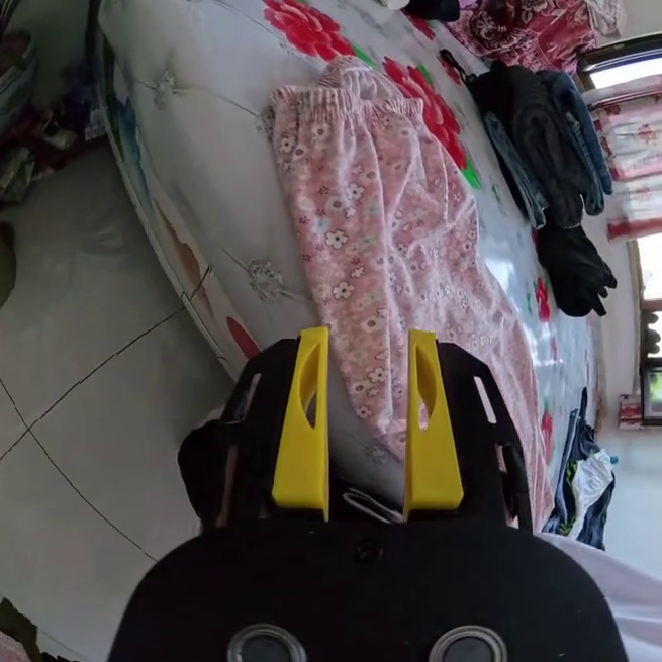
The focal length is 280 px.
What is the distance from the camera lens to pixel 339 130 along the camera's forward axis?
0.551 ft

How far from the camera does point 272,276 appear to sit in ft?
0.739

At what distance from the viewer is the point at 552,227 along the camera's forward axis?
63.4cm

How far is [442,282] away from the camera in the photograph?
30.5 centimetres

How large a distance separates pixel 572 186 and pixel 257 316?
0.767m

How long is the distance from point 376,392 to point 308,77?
0.312m

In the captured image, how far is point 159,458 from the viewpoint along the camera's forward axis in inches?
32.33

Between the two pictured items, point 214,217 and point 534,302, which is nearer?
point 214,217

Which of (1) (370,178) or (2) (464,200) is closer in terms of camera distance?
(1) (370,178)

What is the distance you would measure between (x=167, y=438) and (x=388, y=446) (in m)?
0.901

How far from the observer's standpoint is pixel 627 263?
1239 mm

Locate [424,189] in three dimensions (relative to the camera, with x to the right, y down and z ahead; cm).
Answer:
(9.0, -14.2, 25.3)

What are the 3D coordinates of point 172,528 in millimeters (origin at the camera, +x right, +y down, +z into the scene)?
(-578, 672, 776)

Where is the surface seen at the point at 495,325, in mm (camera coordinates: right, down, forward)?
(251, -8, 388)

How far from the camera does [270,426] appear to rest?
0.263ft

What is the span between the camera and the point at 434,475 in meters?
0.063

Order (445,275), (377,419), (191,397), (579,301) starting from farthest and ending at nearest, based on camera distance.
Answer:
1. (191,397)
2. (579,301)
3. (445,275)
4. (377,419)

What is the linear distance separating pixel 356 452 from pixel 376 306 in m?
0.162

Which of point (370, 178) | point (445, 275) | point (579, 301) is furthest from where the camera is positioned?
point (579, 301)

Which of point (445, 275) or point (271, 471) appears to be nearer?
point (271, 471)

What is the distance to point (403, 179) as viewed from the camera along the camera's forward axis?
21.2 cm

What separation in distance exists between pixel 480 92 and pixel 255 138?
681mm

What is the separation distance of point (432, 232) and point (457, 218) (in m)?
0.046
